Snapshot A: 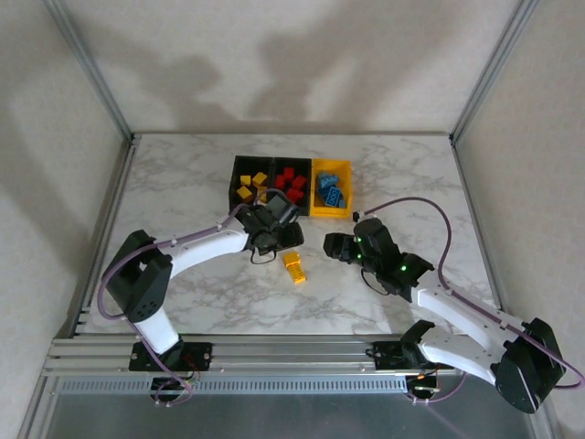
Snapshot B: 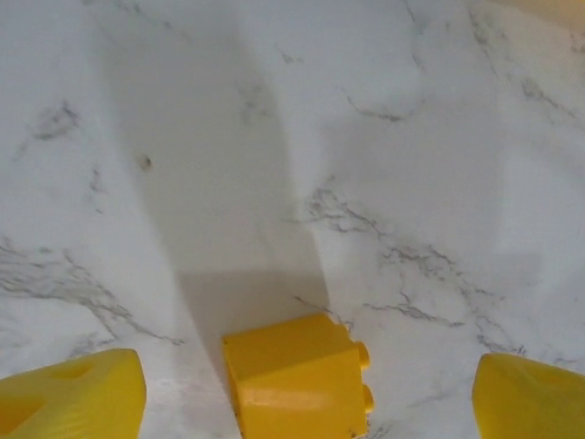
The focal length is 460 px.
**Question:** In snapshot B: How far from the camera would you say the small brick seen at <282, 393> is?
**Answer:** 134 mm.

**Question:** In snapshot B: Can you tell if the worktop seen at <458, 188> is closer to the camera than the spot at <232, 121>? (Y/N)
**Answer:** N.

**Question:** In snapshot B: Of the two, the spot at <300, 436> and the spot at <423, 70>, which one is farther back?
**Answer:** The spot at <423, 70>.

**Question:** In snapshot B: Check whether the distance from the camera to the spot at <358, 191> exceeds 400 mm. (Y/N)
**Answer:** N.

